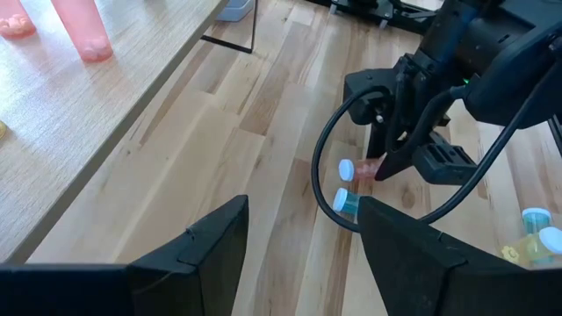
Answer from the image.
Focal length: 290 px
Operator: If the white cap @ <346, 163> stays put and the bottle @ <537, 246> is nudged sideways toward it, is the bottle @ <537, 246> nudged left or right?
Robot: left
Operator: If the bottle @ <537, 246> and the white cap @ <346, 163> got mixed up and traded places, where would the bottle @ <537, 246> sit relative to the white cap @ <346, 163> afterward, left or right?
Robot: left
